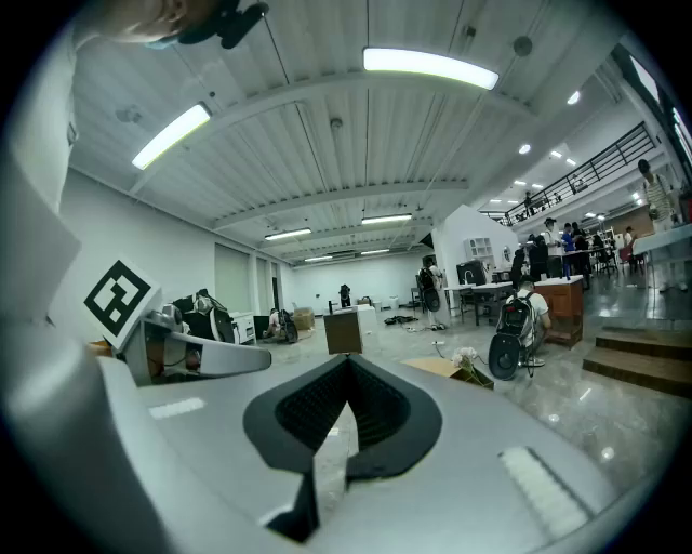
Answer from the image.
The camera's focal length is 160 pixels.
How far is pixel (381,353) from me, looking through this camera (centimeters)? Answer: 238.1cm.
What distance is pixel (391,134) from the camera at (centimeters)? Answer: 160.6cm.
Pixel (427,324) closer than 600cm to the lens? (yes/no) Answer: Yes.
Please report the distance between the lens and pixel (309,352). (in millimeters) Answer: 2792mm.
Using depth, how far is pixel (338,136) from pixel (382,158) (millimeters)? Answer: 742mm.
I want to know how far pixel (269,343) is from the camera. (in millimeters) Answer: 3489mm.
